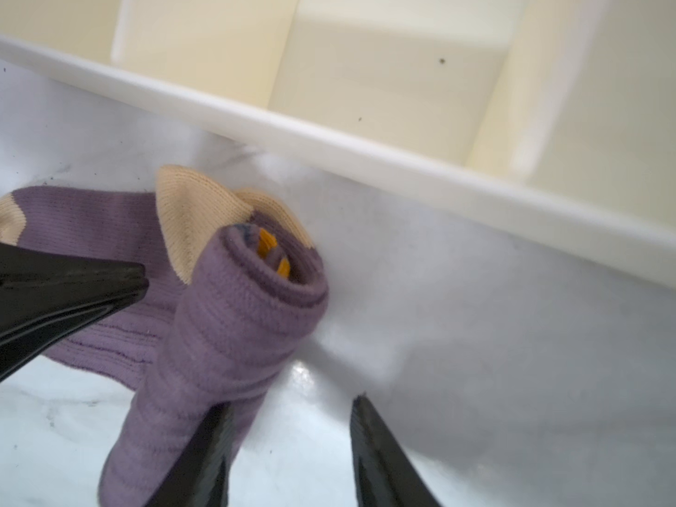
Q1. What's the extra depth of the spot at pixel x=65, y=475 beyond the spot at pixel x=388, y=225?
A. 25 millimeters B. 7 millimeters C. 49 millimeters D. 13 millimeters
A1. C.

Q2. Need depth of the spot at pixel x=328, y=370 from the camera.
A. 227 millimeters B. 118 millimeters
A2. B.

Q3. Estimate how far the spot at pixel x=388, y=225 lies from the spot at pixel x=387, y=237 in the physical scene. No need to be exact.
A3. 4 millimeters.

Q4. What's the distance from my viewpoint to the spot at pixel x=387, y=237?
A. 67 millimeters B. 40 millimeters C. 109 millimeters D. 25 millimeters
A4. C.

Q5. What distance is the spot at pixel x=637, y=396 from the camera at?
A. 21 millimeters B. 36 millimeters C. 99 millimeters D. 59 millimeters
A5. C.

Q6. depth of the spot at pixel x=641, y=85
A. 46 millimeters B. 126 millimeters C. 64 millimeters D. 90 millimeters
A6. D.

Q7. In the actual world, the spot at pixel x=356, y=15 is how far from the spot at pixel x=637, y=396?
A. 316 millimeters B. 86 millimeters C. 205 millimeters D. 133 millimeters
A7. D.

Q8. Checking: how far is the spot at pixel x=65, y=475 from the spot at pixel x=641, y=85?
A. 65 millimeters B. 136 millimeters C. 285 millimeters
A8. C.

